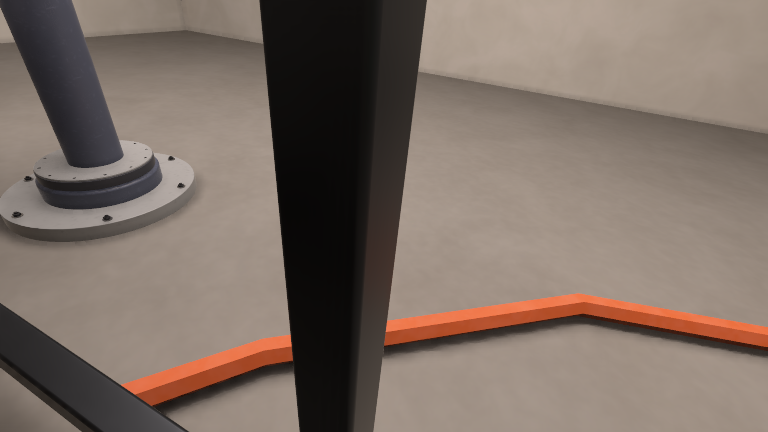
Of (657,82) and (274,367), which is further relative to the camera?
(657,82)

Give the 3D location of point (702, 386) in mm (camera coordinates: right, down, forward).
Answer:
(708, 379, 799)

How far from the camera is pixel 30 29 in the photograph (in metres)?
0.908

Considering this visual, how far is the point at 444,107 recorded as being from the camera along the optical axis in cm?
250.8

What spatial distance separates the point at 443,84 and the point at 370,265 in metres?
3.187

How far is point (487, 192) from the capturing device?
58.79 inches

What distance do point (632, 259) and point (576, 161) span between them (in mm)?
823

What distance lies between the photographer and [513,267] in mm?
1096

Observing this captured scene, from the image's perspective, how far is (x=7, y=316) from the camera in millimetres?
528

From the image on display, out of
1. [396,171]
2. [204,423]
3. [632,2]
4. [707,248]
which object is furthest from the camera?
[632,2]

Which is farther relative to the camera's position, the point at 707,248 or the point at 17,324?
the point at 707,248

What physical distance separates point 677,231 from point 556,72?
209.2 centimetres

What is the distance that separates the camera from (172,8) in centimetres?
427.8

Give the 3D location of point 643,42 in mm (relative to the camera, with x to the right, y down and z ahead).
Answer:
(1924, -1286, 2667)

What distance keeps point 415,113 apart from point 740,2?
2.261 m

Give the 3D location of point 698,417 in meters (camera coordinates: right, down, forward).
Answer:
(0.645, 0.413, 0.737)

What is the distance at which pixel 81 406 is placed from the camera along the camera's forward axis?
432mm

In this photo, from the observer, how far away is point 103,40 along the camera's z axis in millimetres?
3533

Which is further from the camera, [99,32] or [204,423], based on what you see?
[99,32]

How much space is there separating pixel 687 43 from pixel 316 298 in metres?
3.475

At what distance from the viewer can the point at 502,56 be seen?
3.113 m

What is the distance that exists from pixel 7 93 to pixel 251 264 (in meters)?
2.196

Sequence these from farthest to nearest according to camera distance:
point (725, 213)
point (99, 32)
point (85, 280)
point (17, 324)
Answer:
point (99, 32)
point (725, 213)
point (85, 280)
point (17, 324)
